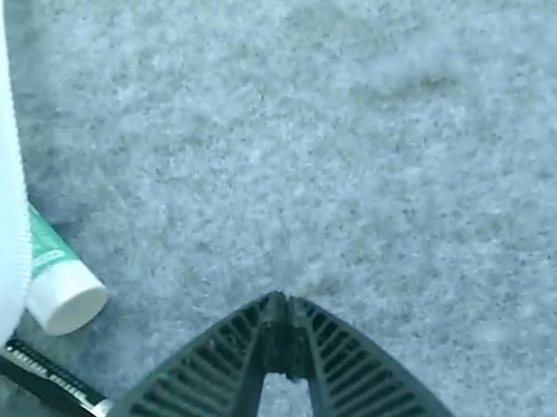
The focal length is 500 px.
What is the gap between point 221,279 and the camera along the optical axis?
15.5cm

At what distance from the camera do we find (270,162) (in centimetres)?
16.3

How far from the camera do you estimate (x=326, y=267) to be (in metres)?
0.149

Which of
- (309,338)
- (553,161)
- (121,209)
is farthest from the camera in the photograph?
(121,209)

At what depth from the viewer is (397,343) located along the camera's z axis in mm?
140

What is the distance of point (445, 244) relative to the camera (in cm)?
14.4

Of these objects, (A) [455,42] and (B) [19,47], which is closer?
(A) [455,42]

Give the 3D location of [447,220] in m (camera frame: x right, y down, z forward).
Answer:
(0.050, 0.003, 0.146)

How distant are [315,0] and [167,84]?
0.196ft

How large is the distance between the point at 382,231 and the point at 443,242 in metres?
0.018

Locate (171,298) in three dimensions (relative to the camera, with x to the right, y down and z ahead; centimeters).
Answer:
(-3.3, 2.7, 15.7)

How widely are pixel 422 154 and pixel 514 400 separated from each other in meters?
0.075

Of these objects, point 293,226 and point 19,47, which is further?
point 19,47

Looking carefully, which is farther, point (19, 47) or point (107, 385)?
point (19, 47)

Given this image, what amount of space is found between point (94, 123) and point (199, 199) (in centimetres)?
5.0

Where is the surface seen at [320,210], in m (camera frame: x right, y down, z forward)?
(0.013, 0.001, 0.155)

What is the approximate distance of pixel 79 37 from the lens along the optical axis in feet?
0.638

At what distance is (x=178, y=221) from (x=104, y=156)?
3.7cm

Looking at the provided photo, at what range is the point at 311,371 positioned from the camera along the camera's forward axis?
0.334ft

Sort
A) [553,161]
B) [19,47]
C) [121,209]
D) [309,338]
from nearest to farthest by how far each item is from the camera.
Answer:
[309,338] → [553,161] → [121,209] → [19,47]

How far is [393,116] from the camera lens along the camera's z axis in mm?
159

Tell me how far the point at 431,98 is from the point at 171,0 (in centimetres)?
10.3

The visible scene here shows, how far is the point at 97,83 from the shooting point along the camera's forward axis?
7.35 inches
